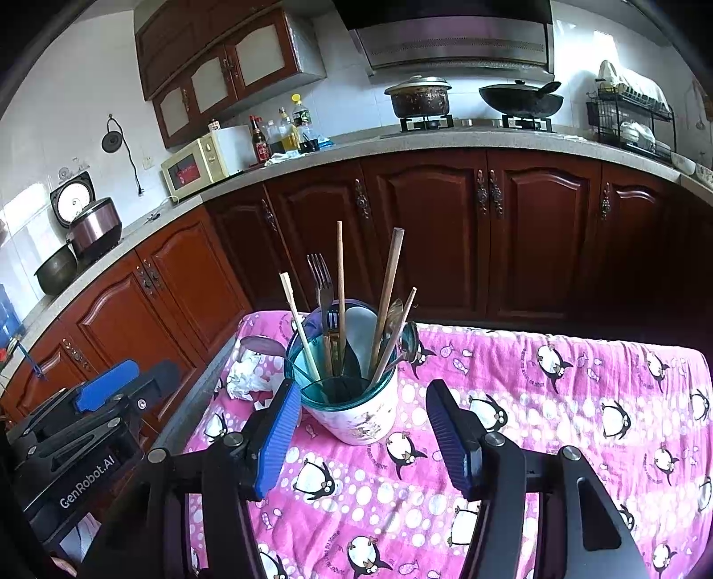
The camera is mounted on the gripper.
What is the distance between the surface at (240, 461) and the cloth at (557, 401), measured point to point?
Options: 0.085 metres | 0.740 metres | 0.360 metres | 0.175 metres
0.360 metres
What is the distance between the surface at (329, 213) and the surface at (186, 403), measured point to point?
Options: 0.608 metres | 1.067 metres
1.067 metres
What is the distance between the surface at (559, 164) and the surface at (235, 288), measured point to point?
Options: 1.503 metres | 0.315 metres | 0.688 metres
1.503 metres
